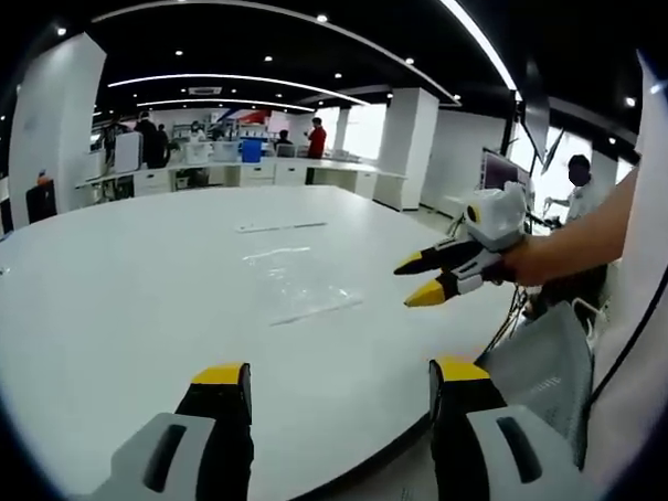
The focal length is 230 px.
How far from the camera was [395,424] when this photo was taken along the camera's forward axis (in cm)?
19.5

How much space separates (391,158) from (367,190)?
1.460 metres

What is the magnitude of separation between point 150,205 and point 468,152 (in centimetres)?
515.5

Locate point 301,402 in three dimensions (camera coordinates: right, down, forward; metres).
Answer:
(-0.035, 0.164, 0.213)

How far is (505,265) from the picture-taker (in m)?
0.232

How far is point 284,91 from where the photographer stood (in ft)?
18.043

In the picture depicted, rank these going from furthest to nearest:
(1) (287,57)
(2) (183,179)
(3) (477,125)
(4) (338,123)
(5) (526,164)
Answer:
(4) (338,123) → (2) (183,179) → (3) (477,125) → (1) (287,57) → (5) (526,164)

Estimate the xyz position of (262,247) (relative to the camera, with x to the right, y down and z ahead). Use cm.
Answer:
(-16.9, -0.7, 53.1)

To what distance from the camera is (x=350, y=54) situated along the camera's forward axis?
2987mm

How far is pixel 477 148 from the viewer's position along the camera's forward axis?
378.3 cm

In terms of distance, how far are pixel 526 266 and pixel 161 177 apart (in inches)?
108.78

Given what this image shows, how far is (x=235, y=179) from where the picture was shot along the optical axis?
8.629 ft

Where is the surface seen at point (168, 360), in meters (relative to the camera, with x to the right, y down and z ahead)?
(-0.209, 0.136, 0.213)

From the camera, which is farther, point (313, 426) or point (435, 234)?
point (435, 234)

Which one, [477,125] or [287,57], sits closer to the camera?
[287,57]

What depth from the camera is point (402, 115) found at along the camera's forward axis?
3.970m

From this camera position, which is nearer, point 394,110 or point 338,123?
point 394,110

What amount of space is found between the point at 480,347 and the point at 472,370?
31.3 centimetres

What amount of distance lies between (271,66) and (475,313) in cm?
568.2

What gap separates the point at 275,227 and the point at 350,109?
21.303 ft

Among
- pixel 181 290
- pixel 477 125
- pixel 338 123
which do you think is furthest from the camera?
pixel 338 123

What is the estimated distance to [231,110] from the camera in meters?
5.538

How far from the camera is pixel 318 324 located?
33.2cm
